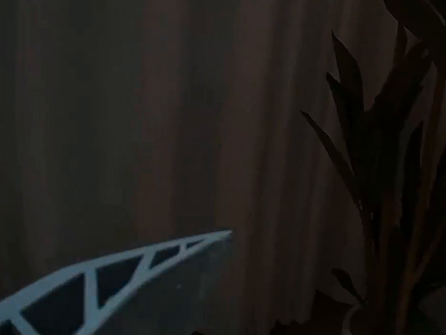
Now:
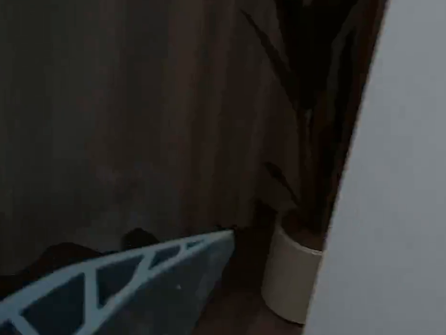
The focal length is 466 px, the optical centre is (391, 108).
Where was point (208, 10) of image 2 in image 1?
[264, 109]
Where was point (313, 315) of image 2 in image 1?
out of view
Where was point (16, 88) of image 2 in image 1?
[68, 206]
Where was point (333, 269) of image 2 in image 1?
out of view
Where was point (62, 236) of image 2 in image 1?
out of view
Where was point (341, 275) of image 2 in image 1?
out of view
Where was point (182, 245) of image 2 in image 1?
on the gripper
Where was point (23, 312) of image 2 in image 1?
on the gripper
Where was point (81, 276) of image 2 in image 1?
on the gripper
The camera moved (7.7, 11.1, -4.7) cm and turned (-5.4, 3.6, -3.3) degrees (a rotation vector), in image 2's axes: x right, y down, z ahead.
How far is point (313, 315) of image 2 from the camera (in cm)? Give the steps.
Same point in image 1: out of view, so can't triangulate
Estimated depth ≈ 60.4 cm
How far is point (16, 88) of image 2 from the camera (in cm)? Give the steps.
Same point in image 1: (68, 206)
Lens distortion: too large to triangulate
Estimated depth ≈ 82.8 cm
